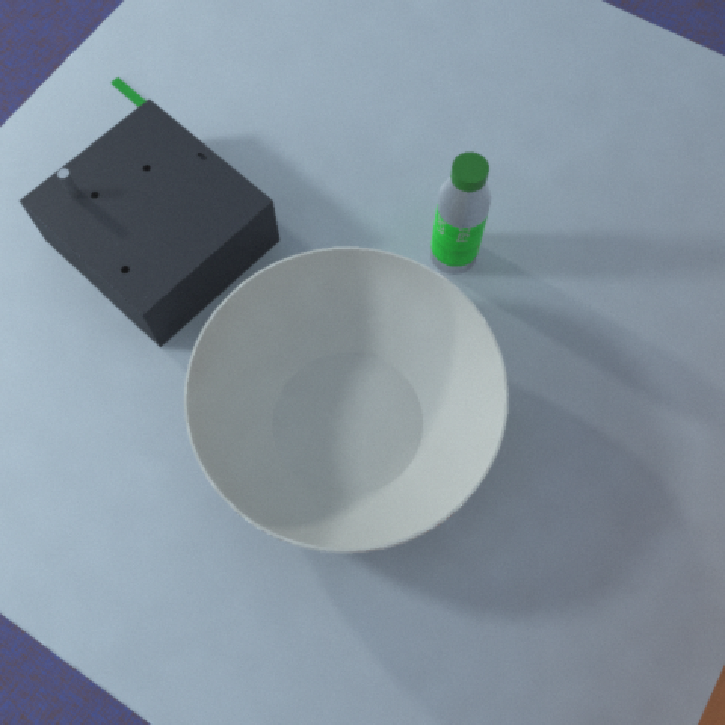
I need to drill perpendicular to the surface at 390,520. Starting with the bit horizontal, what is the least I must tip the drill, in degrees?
47 degrees.
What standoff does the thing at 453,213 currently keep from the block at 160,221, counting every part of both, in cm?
14 centimetres.
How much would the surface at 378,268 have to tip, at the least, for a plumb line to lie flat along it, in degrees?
15 degrees.
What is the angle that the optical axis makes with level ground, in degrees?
68 degrees.
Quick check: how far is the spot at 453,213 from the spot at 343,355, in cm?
16 centimetres.
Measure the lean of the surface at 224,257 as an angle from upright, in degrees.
0 degrees.
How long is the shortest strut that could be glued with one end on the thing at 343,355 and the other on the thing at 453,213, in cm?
5 centimetres.
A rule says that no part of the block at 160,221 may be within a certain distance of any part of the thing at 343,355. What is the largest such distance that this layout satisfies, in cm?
5 centimetres.
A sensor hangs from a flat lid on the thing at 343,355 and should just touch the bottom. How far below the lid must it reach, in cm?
8 centimetres.
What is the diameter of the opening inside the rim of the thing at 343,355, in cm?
25 centimetres.
